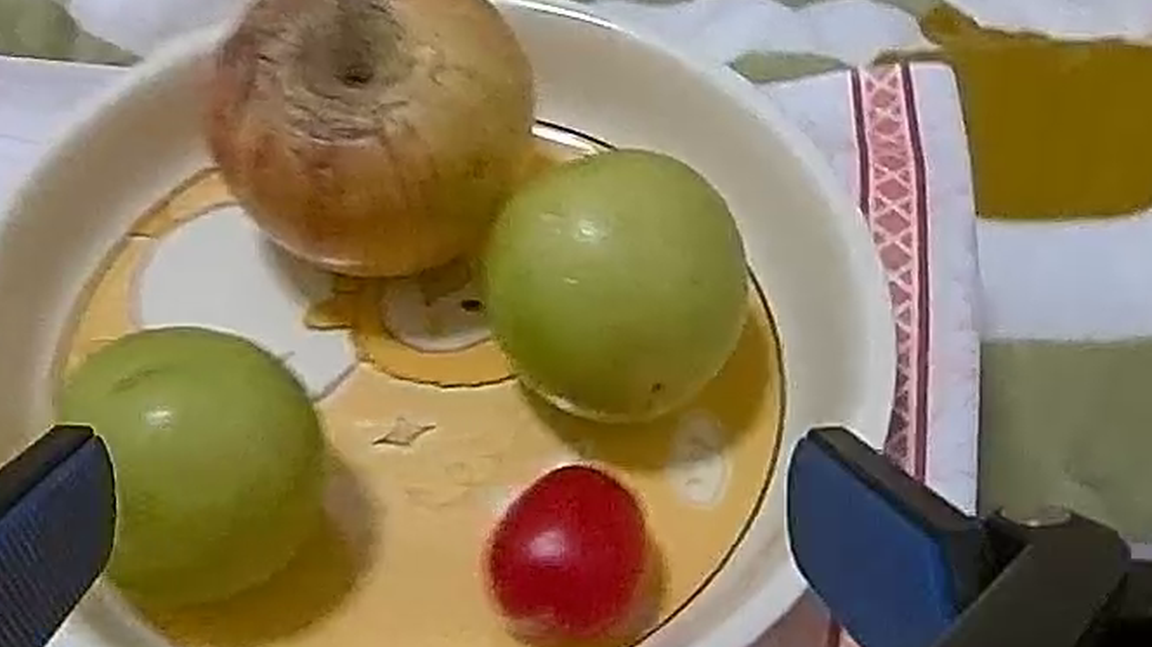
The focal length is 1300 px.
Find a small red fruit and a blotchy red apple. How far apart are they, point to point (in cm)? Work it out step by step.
Small red fruit: pixel (566, 555), depth ~ 22.6 cm
Blotchy red apple: pixel (370, 132), depth ~ 26.3 cm
Gap in the image plane ~ 8.6 cm
Depth gap = 26.3 - 22.6 = 3.7 cm
Distance = sqrt(gap in the image plane**2 + depth gap**2) = sqrt(8.6**2 + 3.7**2) = 9.4 cm
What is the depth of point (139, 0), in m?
0.638
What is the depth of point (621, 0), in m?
0.637
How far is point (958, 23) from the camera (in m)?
0.608
